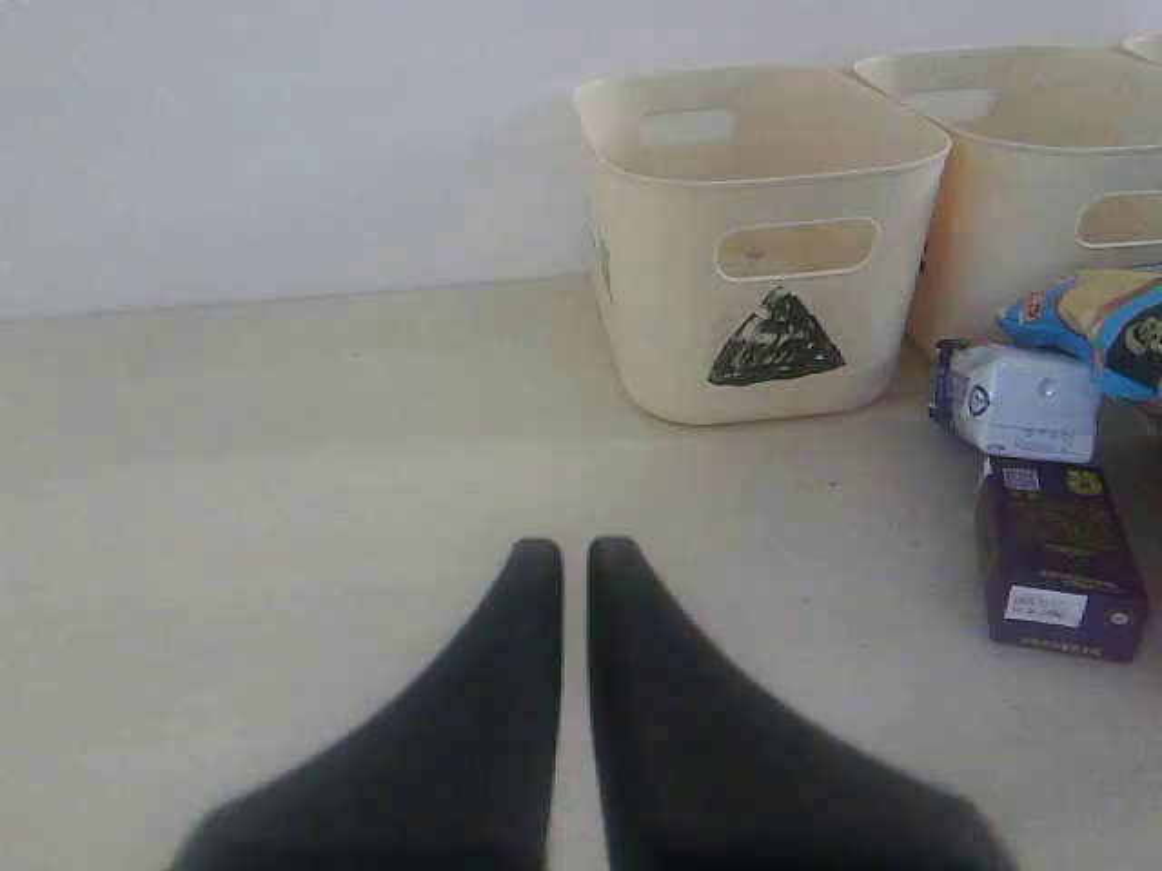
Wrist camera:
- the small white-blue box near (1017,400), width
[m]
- Roughly 0.046 m.
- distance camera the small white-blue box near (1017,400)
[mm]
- It's 380 mm away.
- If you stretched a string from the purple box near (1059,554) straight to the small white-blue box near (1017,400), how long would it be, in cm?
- About 6.9 cm apart.
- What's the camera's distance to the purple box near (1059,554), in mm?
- The depth is 344 mm.
